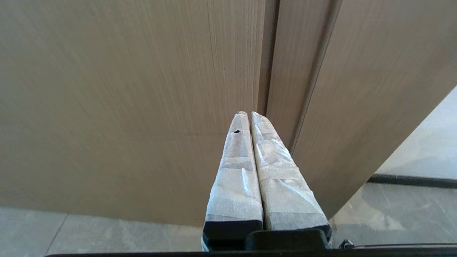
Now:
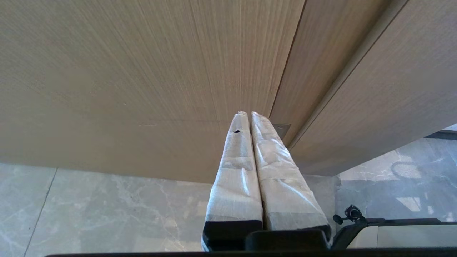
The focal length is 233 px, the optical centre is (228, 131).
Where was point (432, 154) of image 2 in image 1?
[418, 200]
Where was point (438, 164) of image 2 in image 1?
[426, 209]
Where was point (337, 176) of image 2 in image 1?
[333, 220]
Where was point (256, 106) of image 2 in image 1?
hidden
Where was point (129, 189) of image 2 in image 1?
[134, 234]
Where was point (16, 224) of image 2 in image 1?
out of view
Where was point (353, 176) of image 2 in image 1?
[348, 221]
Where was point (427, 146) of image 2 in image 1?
[413, 193]
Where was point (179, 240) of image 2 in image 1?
out of view
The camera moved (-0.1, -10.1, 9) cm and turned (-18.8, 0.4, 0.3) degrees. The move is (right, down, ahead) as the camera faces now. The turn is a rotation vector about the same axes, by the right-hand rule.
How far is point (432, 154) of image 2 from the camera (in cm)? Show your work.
Match in image 1: (418, 200)
Lens distortion: small
Without the rotation = (418, 200) rotated by (18.8, -0.4, -0.3) degrees = (408, 121)
Shift in y = 121 - 154 = -33 px
Pixels from centre = 121 - 131 = -10 px
Depth = (focal length × move down - pixels from centre × move ahead) / shift = (233 × (-10.1) - (-10) × 9) / (-33) = (-2353.3 - (-90)) / (-33) = -2263.3 / (-33) = 68.6 cm
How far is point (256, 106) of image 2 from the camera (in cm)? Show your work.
Match in image 1: hidden, so can't triangulate
Depth ≈ 31.0 cm
